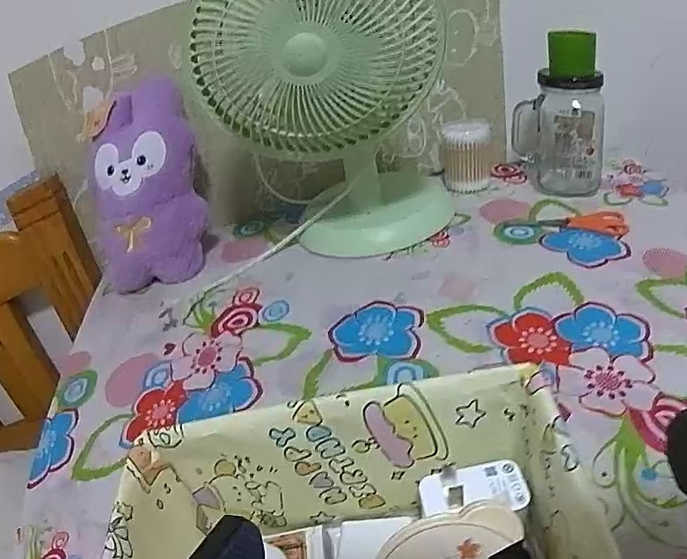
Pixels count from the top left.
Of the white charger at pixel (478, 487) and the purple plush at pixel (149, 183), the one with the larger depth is the purple plush.
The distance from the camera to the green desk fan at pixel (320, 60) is 16 inches.
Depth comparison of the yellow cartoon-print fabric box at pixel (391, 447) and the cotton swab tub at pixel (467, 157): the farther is the cotton swab tub.
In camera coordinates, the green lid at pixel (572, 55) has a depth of 19 inches.
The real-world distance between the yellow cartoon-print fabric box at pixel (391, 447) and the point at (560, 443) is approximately 3 inches.
